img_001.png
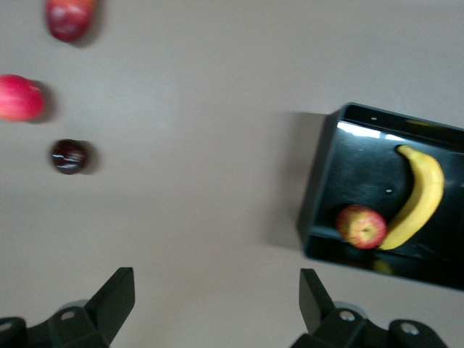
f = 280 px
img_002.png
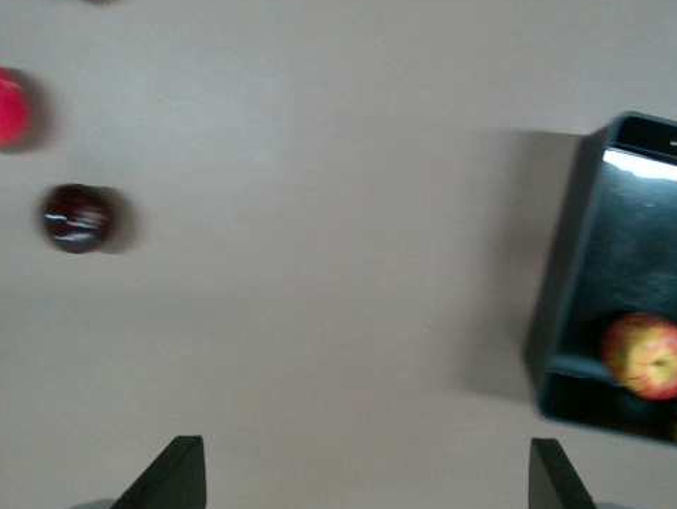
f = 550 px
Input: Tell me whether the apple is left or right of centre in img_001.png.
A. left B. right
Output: B
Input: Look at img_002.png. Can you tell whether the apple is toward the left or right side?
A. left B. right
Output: B
